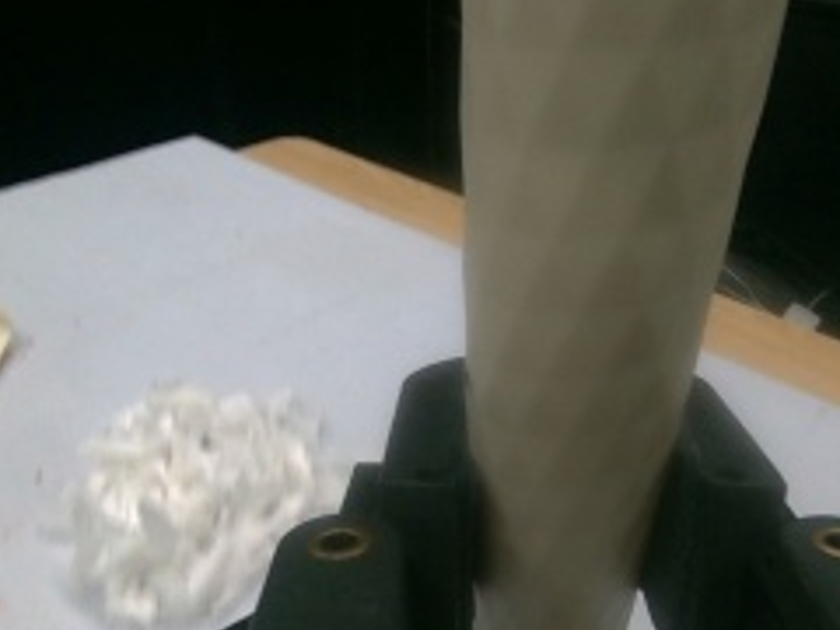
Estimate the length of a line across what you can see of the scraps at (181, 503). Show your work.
True span ~ 11.7 cm
Opposite edges: (92, 593), (290, 395)
Span in the image = sqrt((290 - 92)**2 + (593 - 395)**2) = 280 px
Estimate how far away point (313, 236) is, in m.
0.484
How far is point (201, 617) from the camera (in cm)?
25.5
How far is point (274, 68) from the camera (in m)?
1.352
